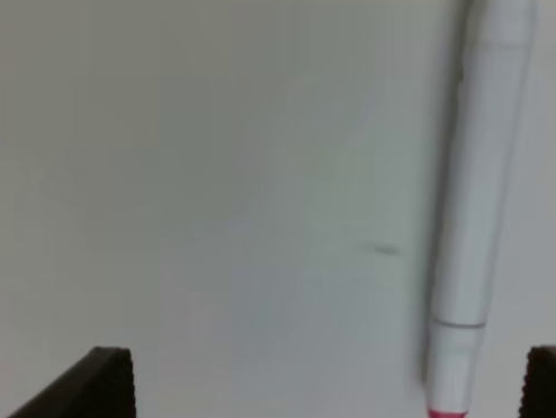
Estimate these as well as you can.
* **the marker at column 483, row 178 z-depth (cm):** 18.1
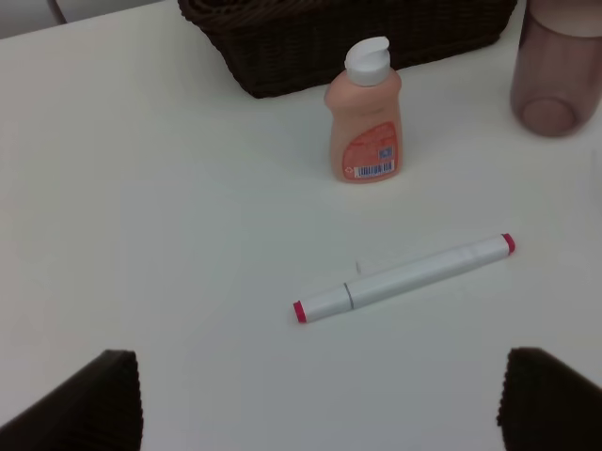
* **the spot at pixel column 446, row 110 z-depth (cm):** 48.5
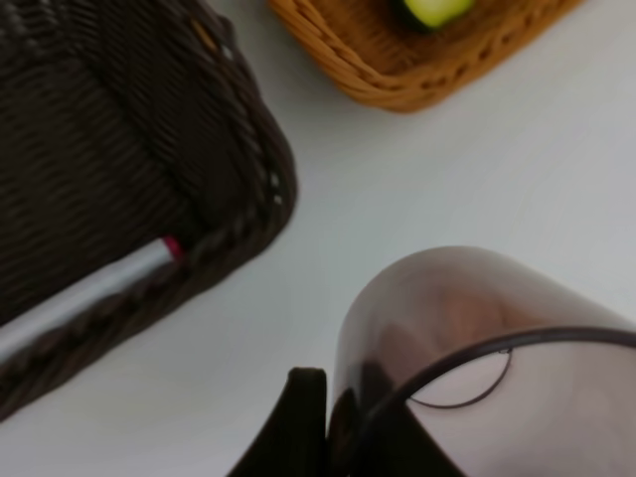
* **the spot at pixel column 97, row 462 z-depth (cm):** 27.4
